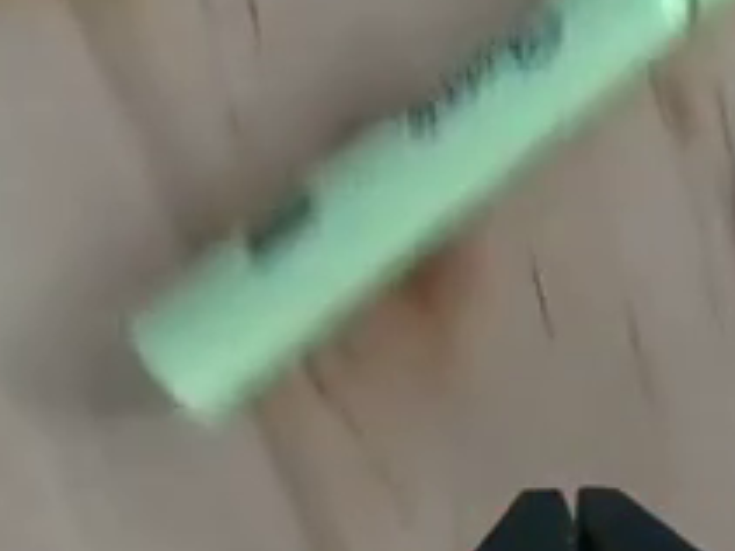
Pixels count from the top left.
The distance from the camera to the spot at pixel (x=189, y=217) is 17.7 centimetres.
The depth of the spot at pixel (x=579, y=402) is 18.0 centimetres.
The real-world distance between the spot at pixel (x=555, y=190) and the spot at pixel (x=353, y=549) is approximately 6.6 centimetres.
The Euclidean distance from the spot at pixel (x=694, y=179) to the spot at pixel (x=290, y=162) measures 6.4 centimetres.
The camera sees the spot at pixel (x=555, y=190) at a depth of 17.9 centimetres.
Seen from the camera, the spot at pixel (x=290, y=162) lies at a depth of 17.7 centimetres.
